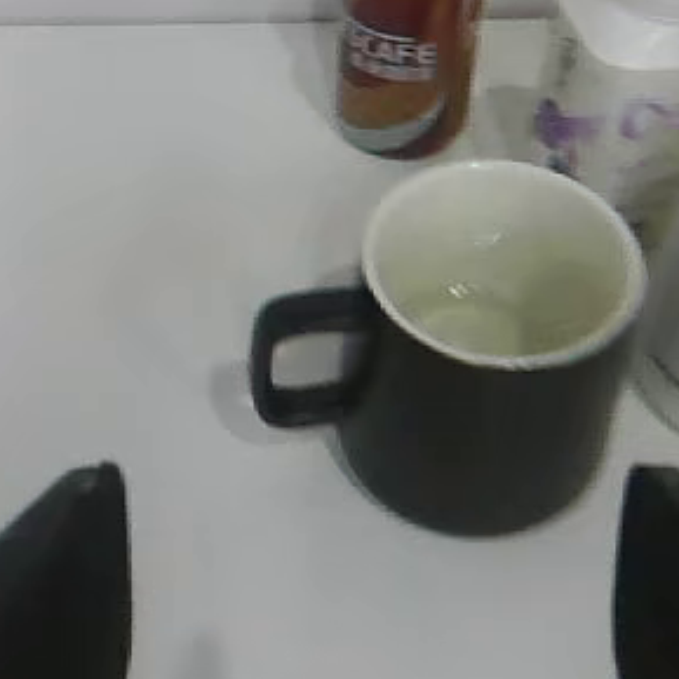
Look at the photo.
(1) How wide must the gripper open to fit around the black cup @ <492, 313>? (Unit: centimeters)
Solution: 9.0 cm
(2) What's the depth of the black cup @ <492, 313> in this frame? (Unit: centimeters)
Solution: 39.6 cm
